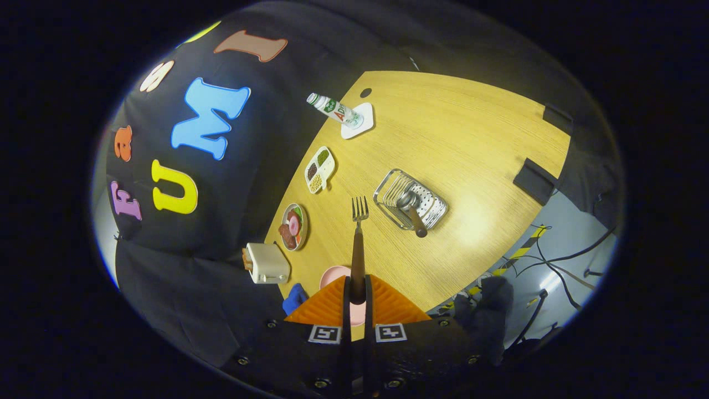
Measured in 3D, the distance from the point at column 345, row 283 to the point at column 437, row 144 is 35.5 centimeters.
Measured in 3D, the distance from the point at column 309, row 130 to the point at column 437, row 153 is 61.2 centimeters.
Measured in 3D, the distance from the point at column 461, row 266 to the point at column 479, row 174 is 18.3 centimeters.
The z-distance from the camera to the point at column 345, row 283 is 12.4 centimeters.
